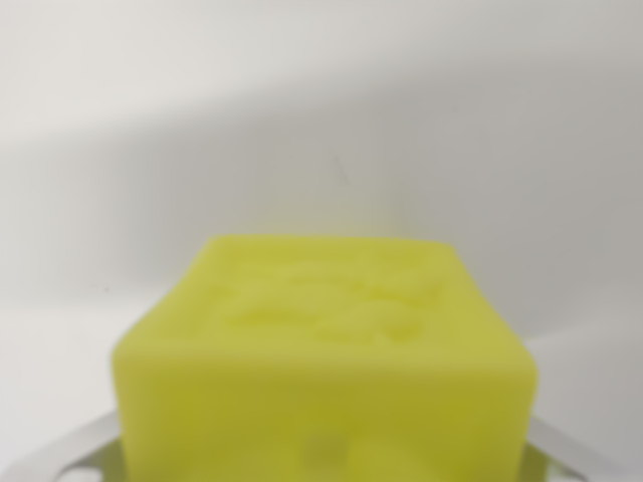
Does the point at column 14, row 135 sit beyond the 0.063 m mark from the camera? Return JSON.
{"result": true}
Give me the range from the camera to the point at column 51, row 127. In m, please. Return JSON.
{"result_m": 0.133}
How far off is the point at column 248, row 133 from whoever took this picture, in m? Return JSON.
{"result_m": 0.134}
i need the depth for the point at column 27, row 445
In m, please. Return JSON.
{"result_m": 0.160}
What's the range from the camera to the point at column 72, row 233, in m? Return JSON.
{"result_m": 0.141}
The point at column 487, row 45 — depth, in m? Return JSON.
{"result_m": 0.128}
